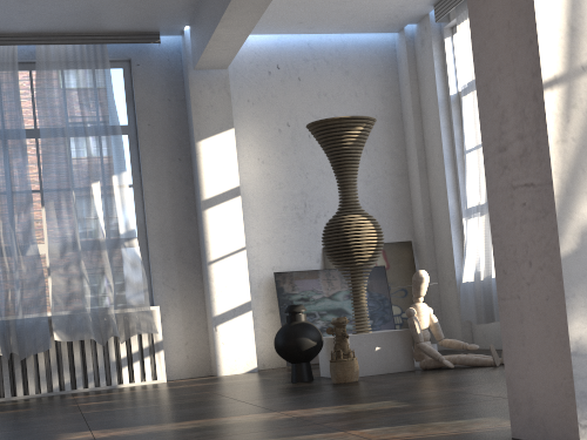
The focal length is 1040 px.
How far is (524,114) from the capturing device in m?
3.81

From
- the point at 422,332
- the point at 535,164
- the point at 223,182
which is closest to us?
the point at 535,164

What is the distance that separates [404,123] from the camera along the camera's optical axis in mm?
13019

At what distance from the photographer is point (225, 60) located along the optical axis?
38.3 ft

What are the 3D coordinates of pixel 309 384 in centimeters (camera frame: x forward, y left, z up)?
(873, -13, -139)

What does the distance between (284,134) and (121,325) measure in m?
3.15

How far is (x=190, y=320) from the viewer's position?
12191 millimetres

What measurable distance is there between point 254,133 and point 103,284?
2.66 m

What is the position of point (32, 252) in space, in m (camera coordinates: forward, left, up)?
(11.54, 2.81, -0.37)

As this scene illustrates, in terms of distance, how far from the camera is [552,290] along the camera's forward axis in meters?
3.67

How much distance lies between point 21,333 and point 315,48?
4863 mm

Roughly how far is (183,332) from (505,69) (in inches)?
342

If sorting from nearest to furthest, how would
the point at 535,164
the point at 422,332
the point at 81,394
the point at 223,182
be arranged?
the point at 535,164
the point at 422,332
the point at 81,394
the point at 223,182

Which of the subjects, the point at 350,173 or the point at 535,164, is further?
the point at 350,173

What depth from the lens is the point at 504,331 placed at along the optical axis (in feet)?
13.4

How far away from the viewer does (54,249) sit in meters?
11.6

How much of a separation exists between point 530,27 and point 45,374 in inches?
346

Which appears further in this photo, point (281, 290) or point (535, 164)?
point (281, 290)

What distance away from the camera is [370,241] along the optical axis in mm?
9270

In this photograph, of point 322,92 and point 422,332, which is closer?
point 422,332

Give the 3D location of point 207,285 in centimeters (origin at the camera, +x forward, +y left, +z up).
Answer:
(1200, 98, -76)

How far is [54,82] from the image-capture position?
470 inches

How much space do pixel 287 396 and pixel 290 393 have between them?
0.21m
